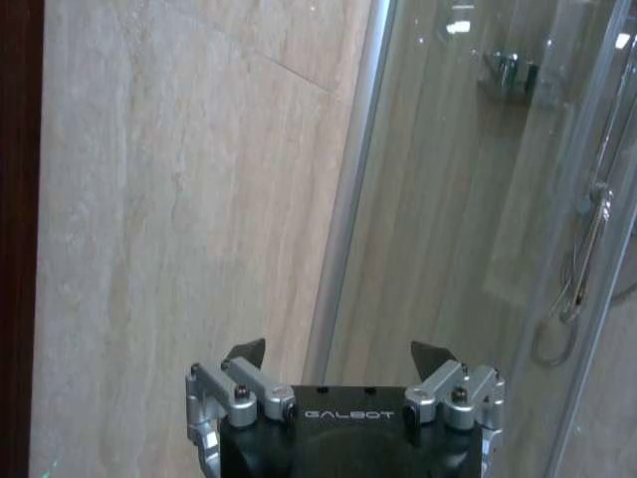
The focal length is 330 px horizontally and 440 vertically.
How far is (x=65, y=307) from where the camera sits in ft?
1.274

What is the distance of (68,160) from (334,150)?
434mm

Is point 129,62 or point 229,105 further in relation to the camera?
point 229,105

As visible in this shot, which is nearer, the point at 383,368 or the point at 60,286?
the point at 60,286

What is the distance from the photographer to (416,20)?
618mm

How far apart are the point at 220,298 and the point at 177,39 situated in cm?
29.4

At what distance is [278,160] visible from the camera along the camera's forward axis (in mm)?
560

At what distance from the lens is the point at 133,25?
0.373 metres

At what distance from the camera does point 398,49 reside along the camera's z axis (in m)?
0.636

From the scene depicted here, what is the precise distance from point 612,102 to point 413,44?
1.046 ft

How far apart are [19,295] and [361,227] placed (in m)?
0.530

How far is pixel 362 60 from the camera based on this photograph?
0.651 meters

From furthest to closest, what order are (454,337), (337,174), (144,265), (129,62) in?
(337,174)
(454,337)
(144,265)
(129,62)

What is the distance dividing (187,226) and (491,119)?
1.656ft

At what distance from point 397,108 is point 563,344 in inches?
16.12

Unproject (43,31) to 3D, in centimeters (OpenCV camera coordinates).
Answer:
(-26.9, -15.2, 30.9)

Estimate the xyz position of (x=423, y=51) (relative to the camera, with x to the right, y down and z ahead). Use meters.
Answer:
(0.189, -0.272, 0.610)

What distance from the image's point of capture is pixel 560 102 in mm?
482

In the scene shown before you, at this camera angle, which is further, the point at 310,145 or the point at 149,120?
the point at 310,145

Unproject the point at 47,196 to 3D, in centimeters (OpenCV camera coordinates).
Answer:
(-30.4, -3.8, 35.4)

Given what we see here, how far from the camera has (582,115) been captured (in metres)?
0.462

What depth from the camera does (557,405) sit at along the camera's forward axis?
0.489 m

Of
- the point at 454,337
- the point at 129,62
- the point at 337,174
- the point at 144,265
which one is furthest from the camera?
the point at 337,174
